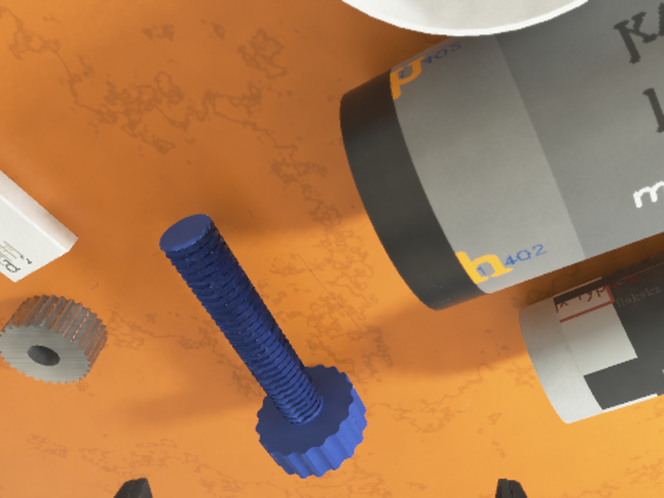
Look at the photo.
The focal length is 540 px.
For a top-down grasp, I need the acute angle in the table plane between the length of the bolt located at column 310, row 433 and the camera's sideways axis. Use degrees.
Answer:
About 69 degrees
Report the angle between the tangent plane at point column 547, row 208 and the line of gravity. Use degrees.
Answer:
About 84 degrees
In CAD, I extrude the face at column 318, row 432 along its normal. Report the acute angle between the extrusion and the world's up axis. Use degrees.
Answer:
About 90 degrees
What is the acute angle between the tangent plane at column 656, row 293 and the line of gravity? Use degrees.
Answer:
About 15 degrees
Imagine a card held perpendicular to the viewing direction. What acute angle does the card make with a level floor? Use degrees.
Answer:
About 39 degrees
